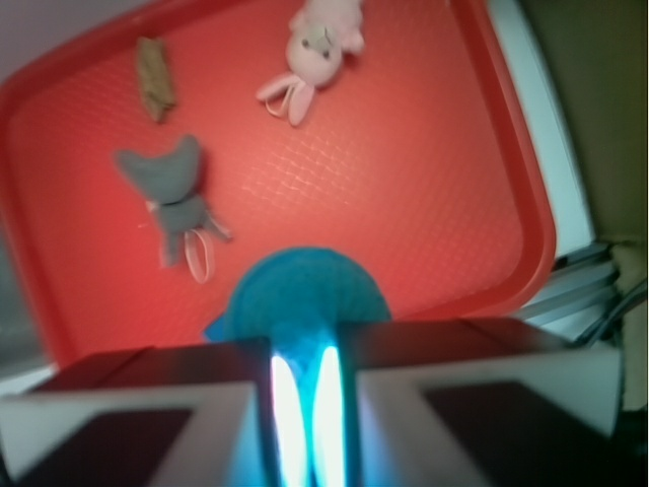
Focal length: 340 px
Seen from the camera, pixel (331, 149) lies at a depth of 0.262 m.
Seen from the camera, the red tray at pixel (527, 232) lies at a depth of 0.260 m.
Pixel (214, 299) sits 0.275 m from the camera.
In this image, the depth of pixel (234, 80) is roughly 0.260 m.
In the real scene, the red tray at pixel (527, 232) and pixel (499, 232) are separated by 0.024 m, point to point.
